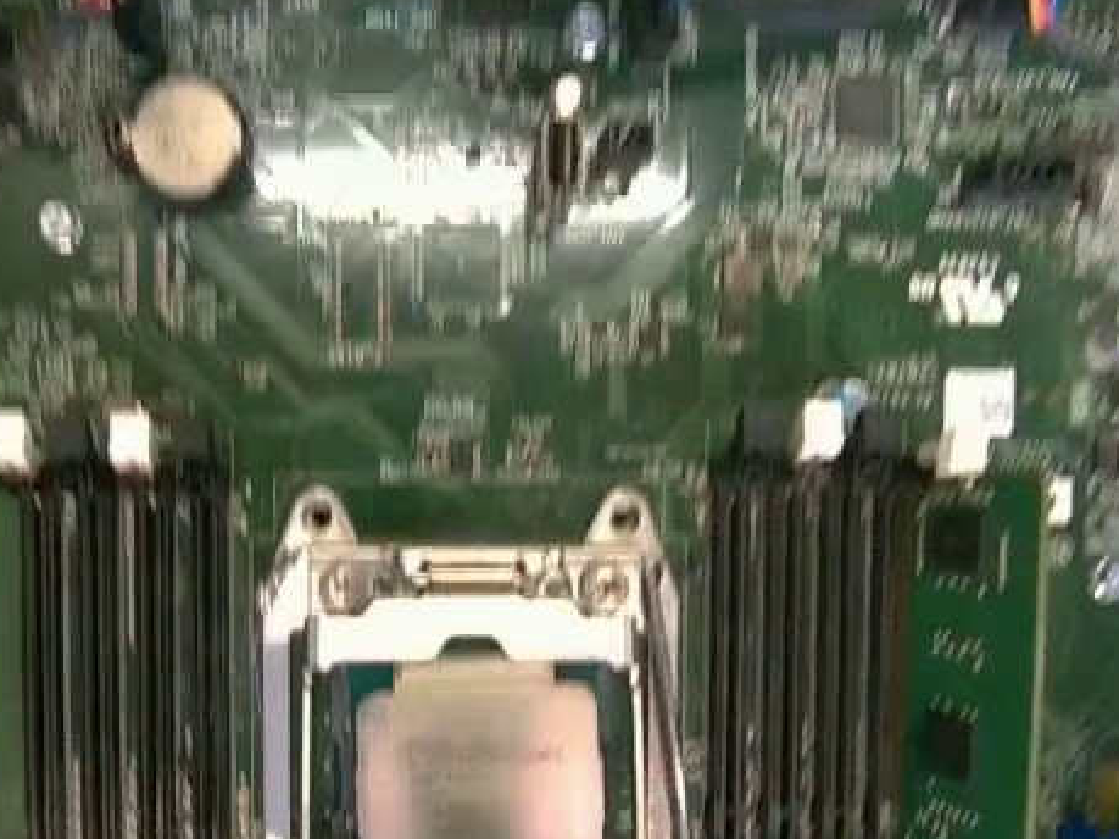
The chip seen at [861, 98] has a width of 0.011 meters.
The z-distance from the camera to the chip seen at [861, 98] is 0.175 meters.
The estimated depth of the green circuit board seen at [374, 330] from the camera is 0.175 meters.
